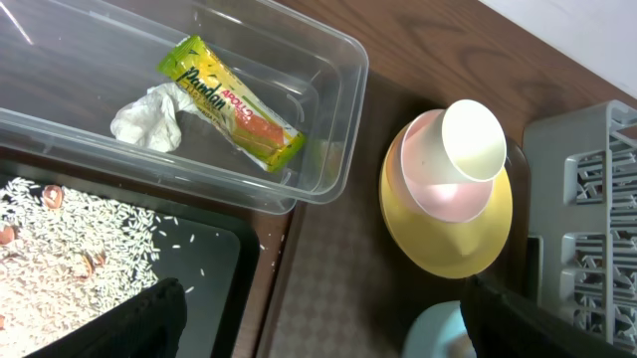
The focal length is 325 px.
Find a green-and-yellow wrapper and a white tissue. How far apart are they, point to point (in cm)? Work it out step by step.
Green-and-yellow wrapper: at (229, 104), depth ≈ 29.0 cm
White tissue: at (149, 118), depth ≈ 25.1 cm
Difference in the image plane ≈ 5.5 cm
Depth difference = 29.0 - 25.1 = 3.9 cm
Straight-line distance = √(difference in the image plane² + depth difference²) = √(5.5² + 3.9²) = 6.7 cm
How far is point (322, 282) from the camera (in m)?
0.316
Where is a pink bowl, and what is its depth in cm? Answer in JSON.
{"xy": [449, 204], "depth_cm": 35.7}
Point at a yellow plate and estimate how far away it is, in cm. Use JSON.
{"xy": [449, 248], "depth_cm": 36.8}
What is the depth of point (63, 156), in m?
0.252
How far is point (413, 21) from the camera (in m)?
0.418
